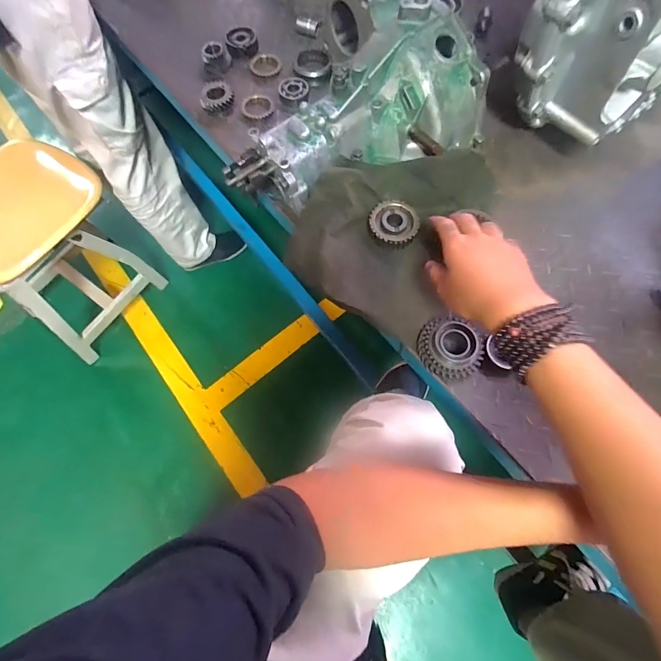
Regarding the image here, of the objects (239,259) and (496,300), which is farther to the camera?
(239,259)

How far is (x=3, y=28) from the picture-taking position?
24.02 inches

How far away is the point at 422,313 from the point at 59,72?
32.13 inches

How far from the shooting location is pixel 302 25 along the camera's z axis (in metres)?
0.646

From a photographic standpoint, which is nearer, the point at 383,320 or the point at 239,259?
the point at 383,320

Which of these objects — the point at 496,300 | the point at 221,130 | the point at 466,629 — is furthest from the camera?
the point at 466,629

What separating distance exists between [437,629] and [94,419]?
1189 mm

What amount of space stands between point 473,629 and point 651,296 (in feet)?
2.958

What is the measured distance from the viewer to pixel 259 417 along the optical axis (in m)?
1.166

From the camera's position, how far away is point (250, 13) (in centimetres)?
70.0

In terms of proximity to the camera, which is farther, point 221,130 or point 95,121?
point 95,121

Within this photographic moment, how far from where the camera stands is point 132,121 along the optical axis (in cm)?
82.5

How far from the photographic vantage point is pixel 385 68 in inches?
18.10

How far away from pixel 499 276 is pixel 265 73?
1.927 ft

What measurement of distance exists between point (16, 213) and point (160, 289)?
44.3cm

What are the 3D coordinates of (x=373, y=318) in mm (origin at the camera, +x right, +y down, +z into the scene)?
(58, -16, 482)

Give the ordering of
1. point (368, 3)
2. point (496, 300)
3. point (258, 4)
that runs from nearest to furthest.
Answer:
1. point (496, 300)
2. point (368, 3)
3. point (258, 4)

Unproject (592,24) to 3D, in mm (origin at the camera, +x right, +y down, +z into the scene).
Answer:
(294, -344, 397)

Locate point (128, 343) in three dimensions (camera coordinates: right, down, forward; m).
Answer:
(-0.713, 0.046, 1.245)

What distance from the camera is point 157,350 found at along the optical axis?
1.212m

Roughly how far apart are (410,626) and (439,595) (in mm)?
105

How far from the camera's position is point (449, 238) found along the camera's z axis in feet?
1.225

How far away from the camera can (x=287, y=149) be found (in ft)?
1.530
